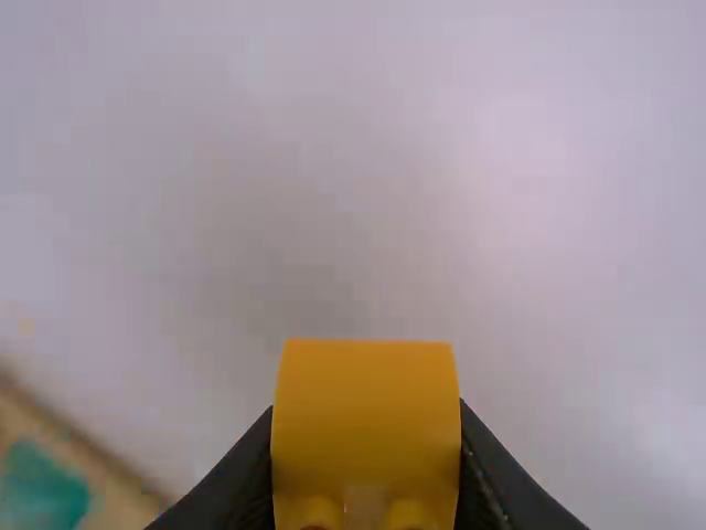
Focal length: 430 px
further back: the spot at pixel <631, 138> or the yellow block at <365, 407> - The spot at pixel <631, 138>.
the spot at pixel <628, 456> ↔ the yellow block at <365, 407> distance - 136mm.
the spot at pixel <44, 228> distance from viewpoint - 166mm.
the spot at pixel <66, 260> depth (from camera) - 168mm.
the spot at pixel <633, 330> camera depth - 150mm.
